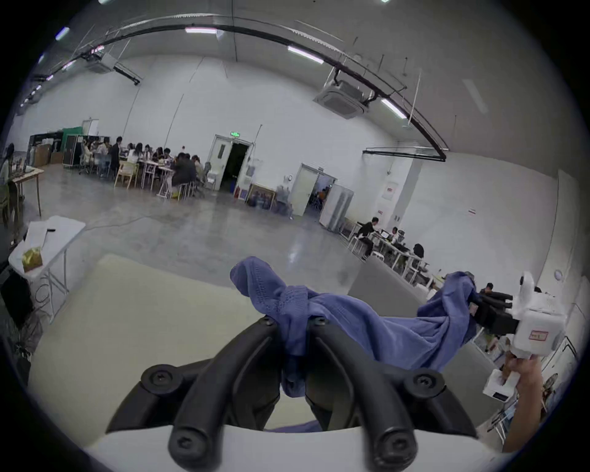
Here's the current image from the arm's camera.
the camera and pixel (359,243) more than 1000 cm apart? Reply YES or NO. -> NO.
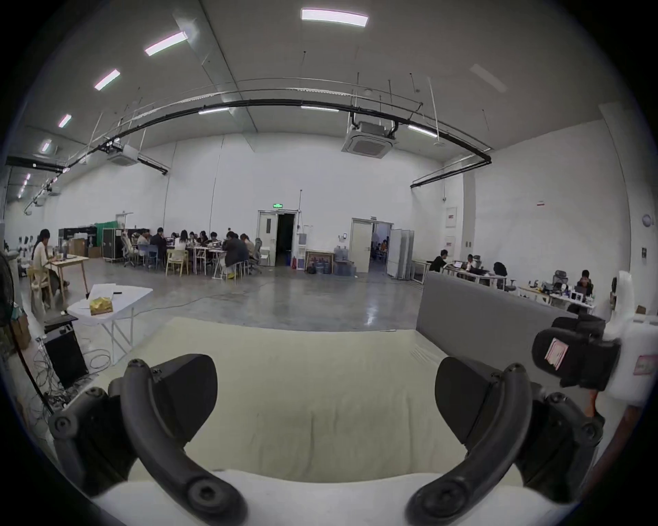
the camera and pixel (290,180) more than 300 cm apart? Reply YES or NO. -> YES.
